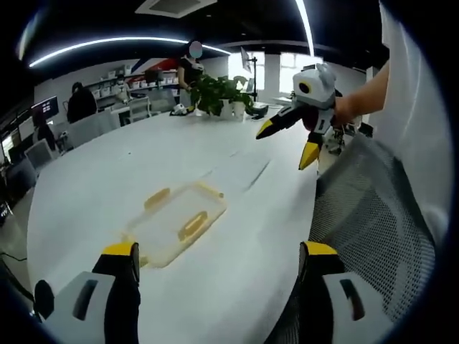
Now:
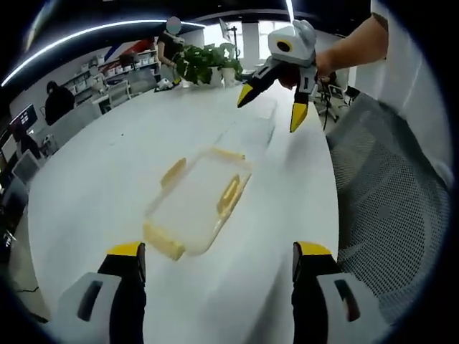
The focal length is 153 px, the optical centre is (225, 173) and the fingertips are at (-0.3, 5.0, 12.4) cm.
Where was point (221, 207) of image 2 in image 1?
[183, 235]
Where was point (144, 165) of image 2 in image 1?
[139, 186]
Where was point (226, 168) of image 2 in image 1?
[203, 203]
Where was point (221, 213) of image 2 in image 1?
[182, 240]
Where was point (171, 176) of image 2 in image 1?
[155, 201]
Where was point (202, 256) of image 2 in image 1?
[160, 269]
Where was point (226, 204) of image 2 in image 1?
[189, 234]
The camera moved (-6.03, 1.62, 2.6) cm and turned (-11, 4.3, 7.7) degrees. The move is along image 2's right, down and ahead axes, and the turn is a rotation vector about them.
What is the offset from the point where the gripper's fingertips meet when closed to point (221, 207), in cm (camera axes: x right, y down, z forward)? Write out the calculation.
Same point in image 1: (183, 235)
Lens distortion: too large to triangulate
Depth ~ 18.0 cm
Right of the camera = (x - centre x) * depth / focal length = (221 - 225) * 18.0 / 153 = -0.5 cm
Down from the camera = (y - centre y) * depth / focal length = (207 - 173) * 18.0 / 153 = 4.0 cm
Offset = (right, down, depth) - fingertips = (-0.5, 4.0, 18.0) - (-0.3, 5.0, 12.4) = (-0.2, -1.0, 5.6) cm
Between the fingers? no
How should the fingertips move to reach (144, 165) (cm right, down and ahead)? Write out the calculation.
Same point in image 1: (139, 186)
Lens distortion: too large to triangulate
Depth ~ 28.4 cm
Right of the camera ~ -16.9 cm
Down from the camera ~ -1.6 cm
Offset = (right, down, depth) - fingertips = (-16.9, -1.6, 28.4) - (-0.3, 5.0, 12.4) = (-16.6, -6.6, 16.0) cm
Between the fingers? no
